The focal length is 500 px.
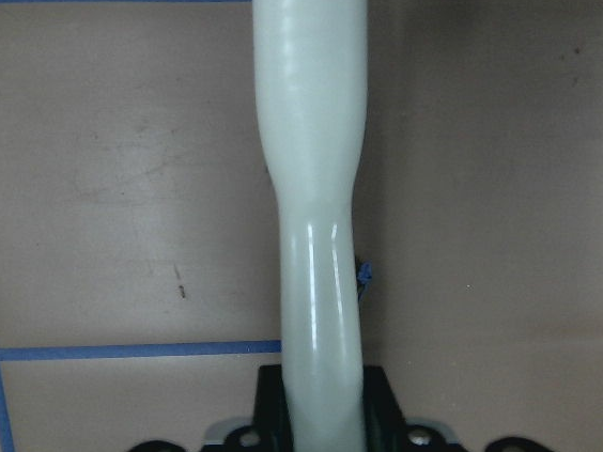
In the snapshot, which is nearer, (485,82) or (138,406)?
(485,82)

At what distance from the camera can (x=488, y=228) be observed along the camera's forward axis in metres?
0.352

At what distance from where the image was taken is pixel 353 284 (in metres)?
0.145

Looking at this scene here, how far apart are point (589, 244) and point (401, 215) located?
5.51 inches

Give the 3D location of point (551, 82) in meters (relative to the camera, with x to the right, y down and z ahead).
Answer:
(0.165, -0.095, 0.329)

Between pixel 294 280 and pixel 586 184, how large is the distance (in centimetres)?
29.1

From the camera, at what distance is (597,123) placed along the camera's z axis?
33.8 cm

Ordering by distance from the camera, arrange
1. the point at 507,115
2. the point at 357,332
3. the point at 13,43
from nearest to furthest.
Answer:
the point at 357,332 < the point at 13,43 < the point at 507,115

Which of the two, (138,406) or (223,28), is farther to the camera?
(138,406)

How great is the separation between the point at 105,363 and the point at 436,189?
26.7cm

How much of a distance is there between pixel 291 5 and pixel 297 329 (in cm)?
9.3

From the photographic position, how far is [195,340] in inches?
14.15

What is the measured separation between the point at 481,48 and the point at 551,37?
0.046 metres

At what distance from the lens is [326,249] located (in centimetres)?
14.2

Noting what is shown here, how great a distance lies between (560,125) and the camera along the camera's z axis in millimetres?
337

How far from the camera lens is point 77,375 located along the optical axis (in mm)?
360

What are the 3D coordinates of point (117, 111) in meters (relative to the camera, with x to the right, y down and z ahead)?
(-0.118, -0.073, 0.314)

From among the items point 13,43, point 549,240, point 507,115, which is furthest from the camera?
point 549,240

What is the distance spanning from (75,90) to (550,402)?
0.413m

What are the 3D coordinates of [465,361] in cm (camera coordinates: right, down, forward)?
(12.4, 10.2, 37.9)

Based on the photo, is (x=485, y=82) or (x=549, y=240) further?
(x=549, y=240)

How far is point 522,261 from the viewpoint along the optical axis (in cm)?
36.1

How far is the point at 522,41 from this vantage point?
12.63 inches
